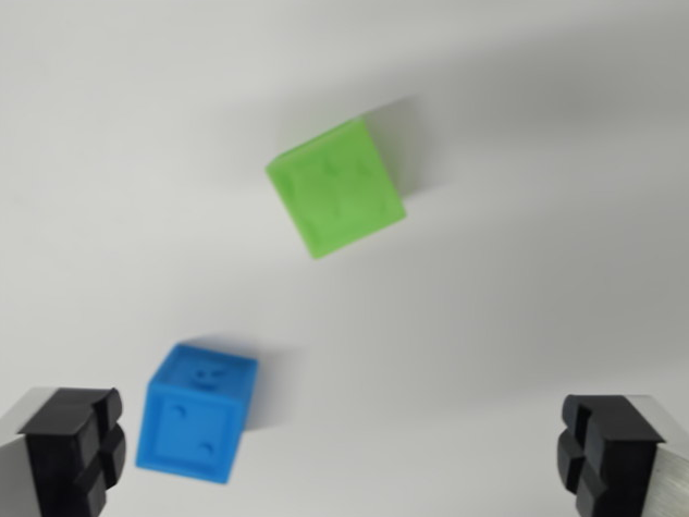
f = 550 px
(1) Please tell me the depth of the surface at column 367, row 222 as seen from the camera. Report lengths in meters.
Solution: 0.281
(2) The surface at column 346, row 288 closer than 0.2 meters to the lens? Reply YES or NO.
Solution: NO.
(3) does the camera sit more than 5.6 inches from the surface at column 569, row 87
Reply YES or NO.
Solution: YES.
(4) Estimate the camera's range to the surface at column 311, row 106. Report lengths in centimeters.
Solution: 31.2
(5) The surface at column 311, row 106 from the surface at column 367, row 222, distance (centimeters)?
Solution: 8.0
